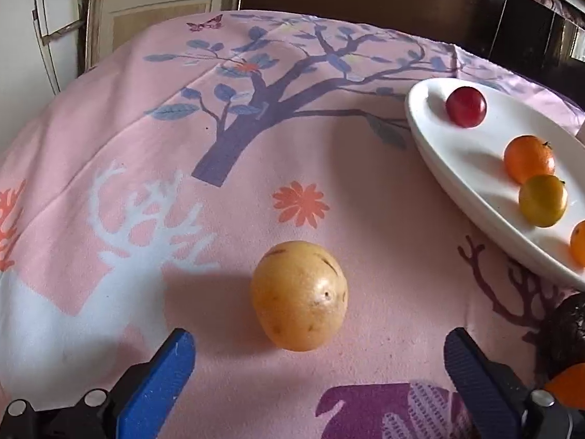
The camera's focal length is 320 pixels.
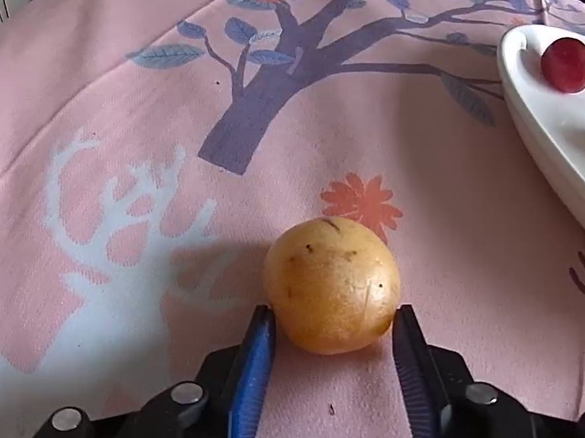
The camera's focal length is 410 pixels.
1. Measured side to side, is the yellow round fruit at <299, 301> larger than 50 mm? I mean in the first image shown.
nope
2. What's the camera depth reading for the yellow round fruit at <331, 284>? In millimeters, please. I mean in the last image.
103 mm
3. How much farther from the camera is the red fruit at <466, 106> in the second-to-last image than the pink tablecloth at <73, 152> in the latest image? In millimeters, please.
92 mm
